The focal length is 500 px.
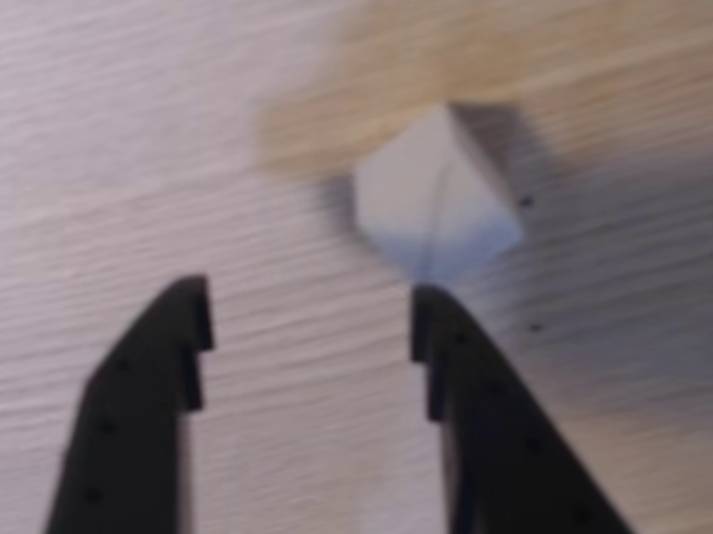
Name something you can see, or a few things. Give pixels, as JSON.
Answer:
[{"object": "loose pale block", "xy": [437, 197]}]

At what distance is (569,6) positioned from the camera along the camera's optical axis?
0.464 ft

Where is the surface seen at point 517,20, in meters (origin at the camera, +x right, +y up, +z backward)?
(0.045, 0.069, -0.142)

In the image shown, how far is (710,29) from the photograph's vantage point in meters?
0.14

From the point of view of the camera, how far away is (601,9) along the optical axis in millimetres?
142

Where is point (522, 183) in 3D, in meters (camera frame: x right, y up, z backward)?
(0.050, 0.025, -0.152)

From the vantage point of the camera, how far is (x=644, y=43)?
0.14m

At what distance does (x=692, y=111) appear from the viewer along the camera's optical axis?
150mm

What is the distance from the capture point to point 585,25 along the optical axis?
143mm

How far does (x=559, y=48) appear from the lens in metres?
0.14

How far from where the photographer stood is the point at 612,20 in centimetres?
14.3
